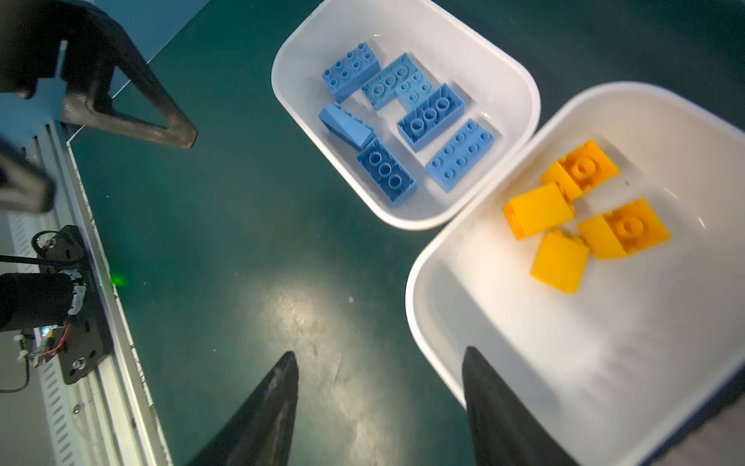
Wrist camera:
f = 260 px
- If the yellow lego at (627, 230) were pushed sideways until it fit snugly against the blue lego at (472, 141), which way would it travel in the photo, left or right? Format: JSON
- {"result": "left"}
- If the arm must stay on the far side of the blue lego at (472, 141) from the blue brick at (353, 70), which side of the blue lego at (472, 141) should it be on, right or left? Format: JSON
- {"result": "right"}
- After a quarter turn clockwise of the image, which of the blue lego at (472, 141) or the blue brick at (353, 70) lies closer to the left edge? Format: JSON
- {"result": "the blue lego"}
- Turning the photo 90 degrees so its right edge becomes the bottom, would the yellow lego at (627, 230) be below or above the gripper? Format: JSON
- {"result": "below"}
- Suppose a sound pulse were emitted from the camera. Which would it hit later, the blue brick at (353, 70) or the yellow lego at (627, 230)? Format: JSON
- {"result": "the blue brick"}
